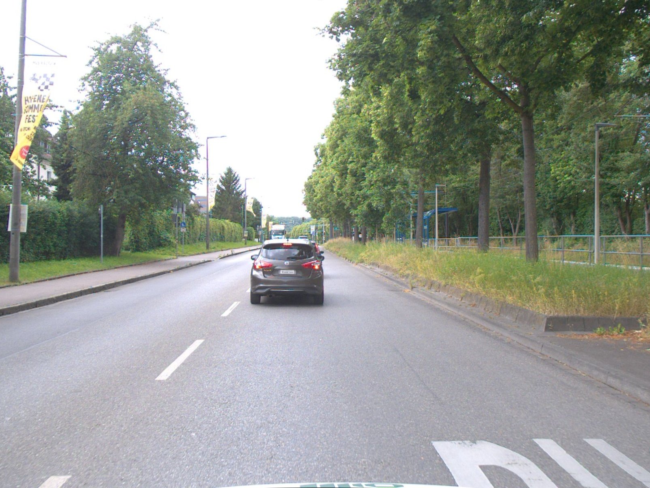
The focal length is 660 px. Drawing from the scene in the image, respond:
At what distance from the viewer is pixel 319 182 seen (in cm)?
7596

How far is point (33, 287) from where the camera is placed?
20390 mm

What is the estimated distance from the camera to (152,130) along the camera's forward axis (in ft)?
116

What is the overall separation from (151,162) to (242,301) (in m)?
23.6

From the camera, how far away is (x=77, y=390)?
22.8ft

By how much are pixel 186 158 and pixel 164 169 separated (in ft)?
6.27

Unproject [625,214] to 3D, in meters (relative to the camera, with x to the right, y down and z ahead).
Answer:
(19.43, -1.78, 42.58)

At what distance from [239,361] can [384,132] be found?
57.3 ft

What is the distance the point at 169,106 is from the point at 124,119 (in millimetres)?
2592

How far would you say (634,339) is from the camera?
965 centimetres

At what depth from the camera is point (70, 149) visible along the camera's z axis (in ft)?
129

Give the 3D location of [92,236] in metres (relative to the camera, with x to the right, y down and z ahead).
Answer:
(-13.26, -0.40, 37.18)

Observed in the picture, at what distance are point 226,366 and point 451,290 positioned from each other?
1028 centimetres

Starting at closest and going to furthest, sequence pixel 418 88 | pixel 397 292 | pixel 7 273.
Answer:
pixel 418 88, pixel 397 292, pixel 7 273

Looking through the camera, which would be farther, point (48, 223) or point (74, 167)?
point (74, 167)

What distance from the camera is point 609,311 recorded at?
10864mm

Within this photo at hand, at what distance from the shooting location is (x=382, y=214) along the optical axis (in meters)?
47.8

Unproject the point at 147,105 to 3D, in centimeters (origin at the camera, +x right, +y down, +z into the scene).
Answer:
(-937, -693, 3439)

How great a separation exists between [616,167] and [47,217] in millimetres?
33141

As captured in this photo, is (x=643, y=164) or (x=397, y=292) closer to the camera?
(x=397, y=292)

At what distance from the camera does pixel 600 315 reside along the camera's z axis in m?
10.8

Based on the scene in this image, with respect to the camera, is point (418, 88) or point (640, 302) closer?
point (640, 302)

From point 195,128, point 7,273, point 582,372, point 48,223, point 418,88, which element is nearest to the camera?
point 582,372
